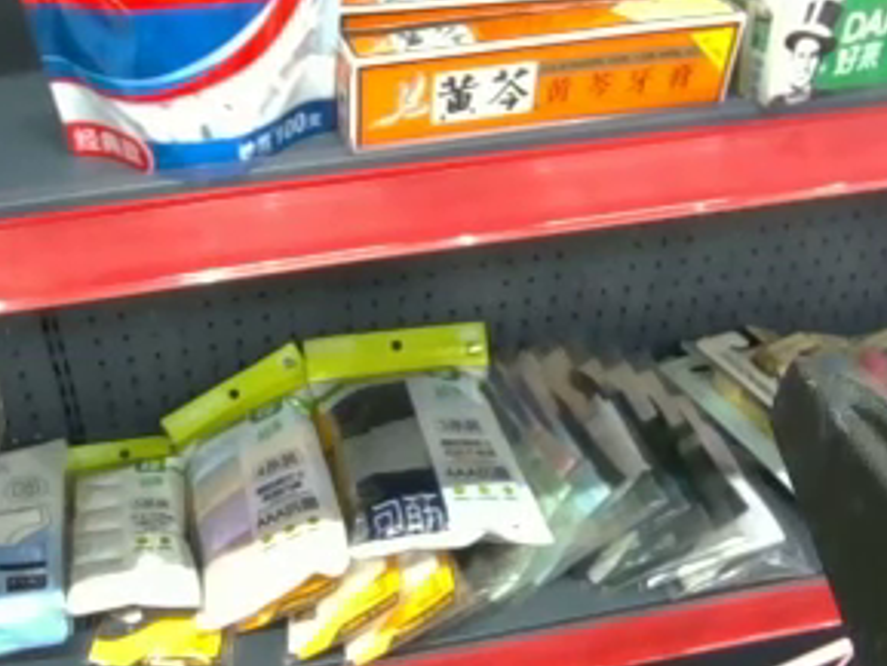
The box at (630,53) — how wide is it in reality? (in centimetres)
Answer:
4.6 centimetres
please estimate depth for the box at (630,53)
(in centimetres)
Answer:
45.9 centimetres
